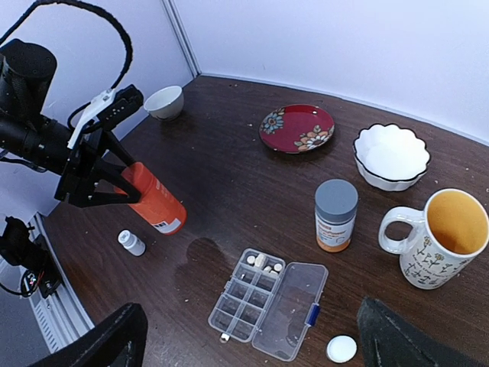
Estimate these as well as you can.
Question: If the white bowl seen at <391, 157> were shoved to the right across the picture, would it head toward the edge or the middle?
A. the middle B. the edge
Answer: B

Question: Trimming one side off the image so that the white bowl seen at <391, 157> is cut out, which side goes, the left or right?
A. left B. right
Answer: B

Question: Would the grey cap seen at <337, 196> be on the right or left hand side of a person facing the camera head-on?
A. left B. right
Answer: A

